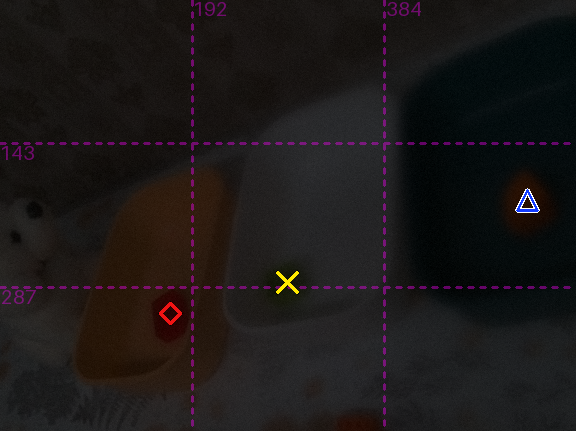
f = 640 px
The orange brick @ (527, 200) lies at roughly 47.0 cm from the camera.
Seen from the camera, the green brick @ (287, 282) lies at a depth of 58.9 cm.
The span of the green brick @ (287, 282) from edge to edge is 3.9 cm.
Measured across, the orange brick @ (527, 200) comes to 3.5 cm.
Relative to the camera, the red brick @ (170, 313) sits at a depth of 65.8 cm.
